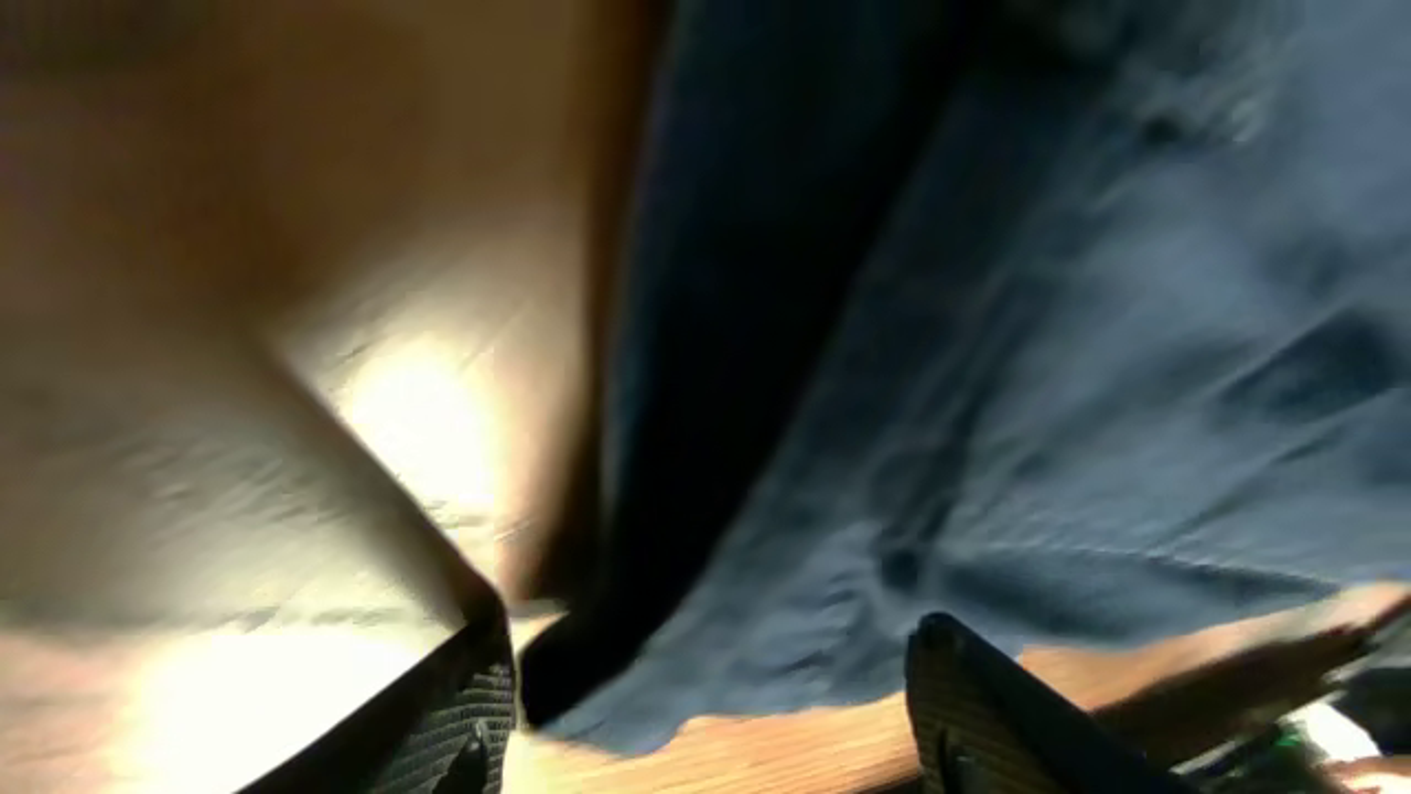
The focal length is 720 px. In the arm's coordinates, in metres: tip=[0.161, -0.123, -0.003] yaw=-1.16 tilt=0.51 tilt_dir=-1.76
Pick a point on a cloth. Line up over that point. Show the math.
Cloth: at (1010, 400)
Spot straight below the gripper: (682, 607)
Offset right in the image ≈ 0.047 m
Offset up in the image ≈ 0.023 m
Image right, in the arm's axes = (cos(yaw), sin(yaw)) = (cos(-1.16), sin(-1.16)) = (0.399, -0.917)
Image up, in the arm's axes = (-sin(yaw), cos(yaw)) = (0.917, 0.399)
Move = offset right · image right + offset up · image up = 0.047 · (0.399, -0.917) + 0.023 · (0.917, 0.399) = (0.040, -0.034) m
Target = tip + move = (0.161, -0.123) + (0.040, -0.034) = (0.201, -0.157) m
Length of the move = √(0.040² + (-0.034)²) = 0.052 m
Lined up already (within 0.02 m)? 0.052 ≥ 0.02, so no
